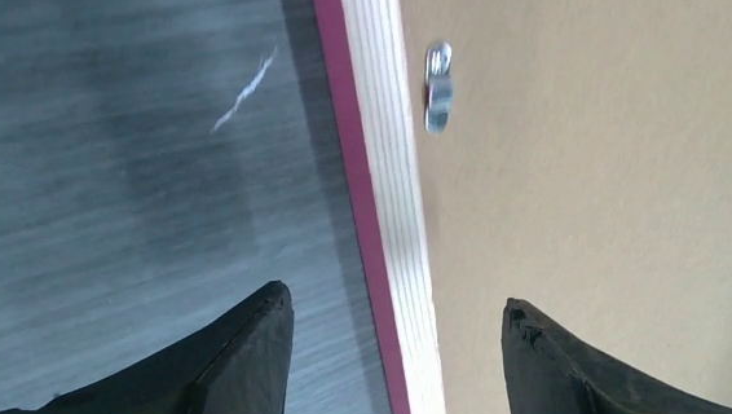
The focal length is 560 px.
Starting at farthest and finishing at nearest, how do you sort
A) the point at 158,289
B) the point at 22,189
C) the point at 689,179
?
the point at 689,179, the point at 158,289, the point at 22,189

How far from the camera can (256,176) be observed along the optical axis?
157mm

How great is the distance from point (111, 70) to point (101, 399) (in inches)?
3.24

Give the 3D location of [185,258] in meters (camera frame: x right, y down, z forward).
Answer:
(-0.049, 0.014, 0.158)

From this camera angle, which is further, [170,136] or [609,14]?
[609,14]

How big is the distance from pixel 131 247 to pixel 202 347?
60 millimetres

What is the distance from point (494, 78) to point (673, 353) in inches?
8.89

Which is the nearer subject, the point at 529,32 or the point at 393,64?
the point at 393,64

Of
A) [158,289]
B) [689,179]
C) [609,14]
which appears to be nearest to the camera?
[158,289]

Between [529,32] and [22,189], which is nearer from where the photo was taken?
[22,189]

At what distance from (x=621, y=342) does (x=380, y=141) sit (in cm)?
19.1

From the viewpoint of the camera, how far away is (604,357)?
3.72 inches

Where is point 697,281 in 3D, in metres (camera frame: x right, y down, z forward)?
(0.177, 0.040, 0.282)

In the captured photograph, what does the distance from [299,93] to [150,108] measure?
1.45 inches

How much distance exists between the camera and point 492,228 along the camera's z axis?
0.201 metres

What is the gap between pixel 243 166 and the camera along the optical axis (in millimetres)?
154

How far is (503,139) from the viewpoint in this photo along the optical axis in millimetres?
186

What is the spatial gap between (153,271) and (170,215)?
0.017 meters

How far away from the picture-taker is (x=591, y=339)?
26.0cm

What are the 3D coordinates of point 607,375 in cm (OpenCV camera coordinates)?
(3.9, 2.7, 8.5)

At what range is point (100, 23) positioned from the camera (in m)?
0.128

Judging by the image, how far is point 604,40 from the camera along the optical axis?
0.613ft

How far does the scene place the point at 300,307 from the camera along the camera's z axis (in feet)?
0.596
